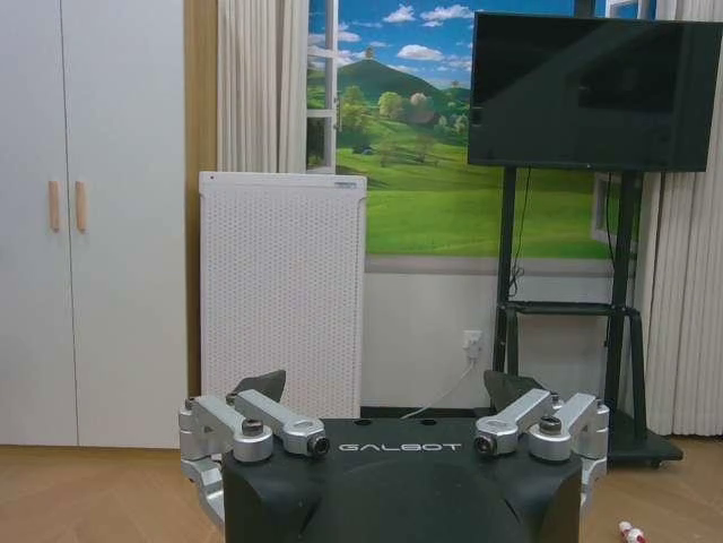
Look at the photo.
**Question:** Okay, the surface at (382, 252) versus the surface at (514, 92): which one's closer to the camera?
1. the surface at (514, 92)
2. the surface at (382, 252)
**Answer:** 1

**Question:** Okay, the surface at (90, 111) versus the surface at (211, 111): which one's closer to the camera?
1. the surface at (90, 111)
2. the surface at (211, 111)
**Answer:** 1

**Question:** Would you say the surface at (677, 483) sits under 3 m away from the camera?
1. Yes
2. No
**Answer:** 1

**Question:** How much distance separates the camera from the surface at (325, 152)?
1. 0.4 m
2. 2.0 m
3. 0.9 m
**Answer:** 2

**Question:** how far is the surface at (211, 111) from the surface at (382, 252) in real life
1. 0.9 m
2. 0.7 m
**Answer:** 1

**Question:** Tell me the distance from the camera to the surface at (416, 250).
1. 1.2 m
2. 2.0 m
**Answer:** 2

**Question:** Measure the straight-line distance from the surface at (677, 483) to the surface at (90, 111).
1. 3.8 m
2. 2.4 m
3. 1.6 m
4. 6.0 m
**Answer:** 2

